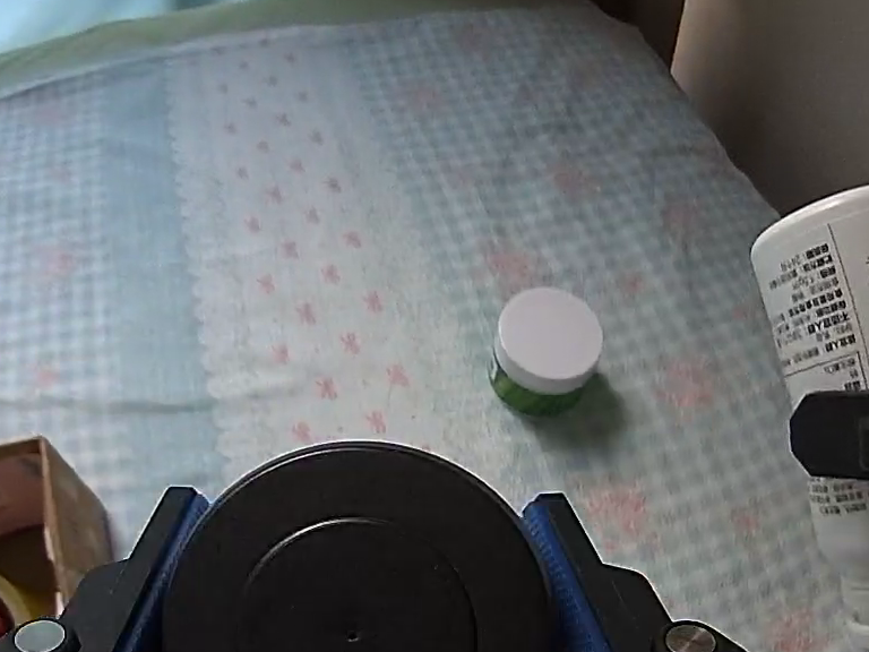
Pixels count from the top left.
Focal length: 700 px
Prompt: Which way, left or right in the image, would the black-capped jar at column 358, row 634 be shoved if the green jar at column 548, row 353 were pushed straight into it?
(1) right
(2) left
Response: 2

Prompt: With the camera looking straight north, which compass direction, west or east, leads from the black-capped jar at column 358, row 634 toward the green jar at column 548, row 353?
(1) east
(2) west
Response: 1

Prompt: If the green jar at column 548, row 353 and the black-capped jar at column 358, row 634 were towed in a line straight toward the camera, would the green jar at column 548, row 353 be in front?
(1) yes
(2) no
Response: 2

Prompt: If this image were a map with north pointing down, which of the green jar at column 548, row 353 or the black-capped jar at column 358, row 634 would lie further north?
(1) the black-capped jar
(2) the green jar
Response: 1

Prompt: If rows were numbered upward starting from the bottom edge, which of the green jar at column 548, row 353 or the black-capped jar at column 358, row 634 would be in a higher-numbered row?
(1) the black-capped jar
(2) the green jar
Response: 2

